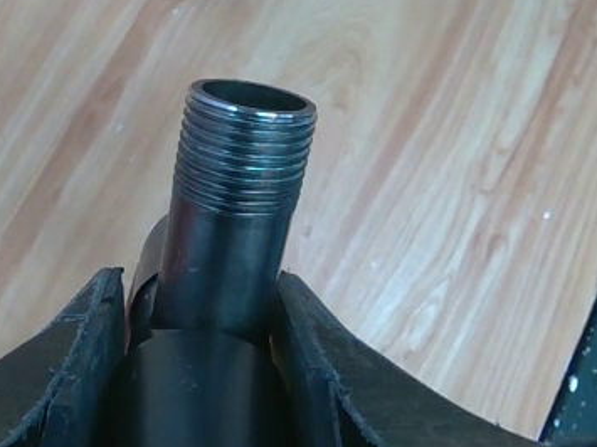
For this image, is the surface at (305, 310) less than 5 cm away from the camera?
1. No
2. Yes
1
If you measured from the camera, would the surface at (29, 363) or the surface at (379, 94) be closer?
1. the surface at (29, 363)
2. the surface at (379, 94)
1
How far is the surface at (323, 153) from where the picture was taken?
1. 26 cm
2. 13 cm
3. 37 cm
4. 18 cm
3
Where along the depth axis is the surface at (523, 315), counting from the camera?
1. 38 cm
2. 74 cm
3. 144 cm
1
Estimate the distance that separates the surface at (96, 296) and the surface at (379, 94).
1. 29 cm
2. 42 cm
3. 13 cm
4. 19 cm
1
